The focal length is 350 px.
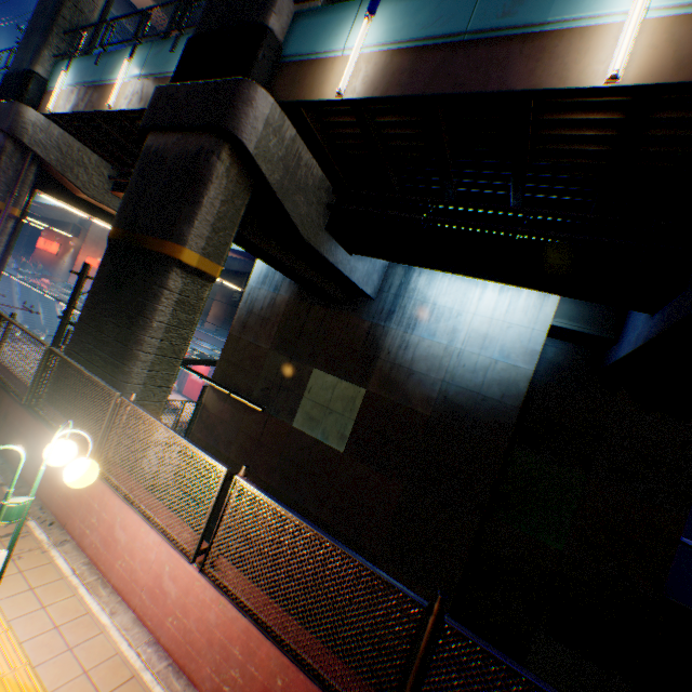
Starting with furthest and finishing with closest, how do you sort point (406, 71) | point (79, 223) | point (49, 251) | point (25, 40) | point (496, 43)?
point (49, 251), point (79, 223), point (25, 40), point (406, 71), point (496, 43)

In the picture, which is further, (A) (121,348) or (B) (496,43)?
(A) (121,348)

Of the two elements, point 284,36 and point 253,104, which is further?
point 284,36

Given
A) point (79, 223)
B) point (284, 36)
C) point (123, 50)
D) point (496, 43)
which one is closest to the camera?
point (496, 43)

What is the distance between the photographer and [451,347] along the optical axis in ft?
47.0

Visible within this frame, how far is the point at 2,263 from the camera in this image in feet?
54.1

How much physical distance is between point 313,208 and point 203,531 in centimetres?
933

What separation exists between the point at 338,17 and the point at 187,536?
1108cm

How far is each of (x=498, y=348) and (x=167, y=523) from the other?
1240cm

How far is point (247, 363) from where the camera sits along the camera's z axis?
744 inches

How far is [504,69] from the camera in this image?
6.14 meters

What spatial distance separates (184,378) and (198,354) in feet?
57.2

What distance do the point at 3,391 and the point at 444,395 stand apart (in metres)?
13.1

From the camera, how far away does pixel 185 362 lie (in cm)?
1970

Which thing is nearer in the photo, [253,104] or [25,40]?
[253,104]

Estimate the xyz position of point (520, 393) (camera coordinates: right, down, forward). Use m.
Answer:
(6.51, 1.75, 12.90)

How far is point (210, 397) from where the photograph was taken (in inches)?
771

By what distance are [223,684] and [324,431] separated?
40.8 ft

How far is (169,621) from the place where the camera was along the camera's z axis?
4.11 metres

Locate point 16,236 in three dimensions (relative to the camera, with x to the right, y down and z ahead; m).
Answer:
(-15.82, -5.27, 16.62)

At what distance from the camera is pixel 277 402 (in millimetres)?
17547

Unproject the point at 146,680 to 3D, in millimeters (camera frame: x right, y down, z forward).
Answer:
(-2138, 3587, 3709)

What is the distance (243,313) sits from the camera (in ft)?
64.7
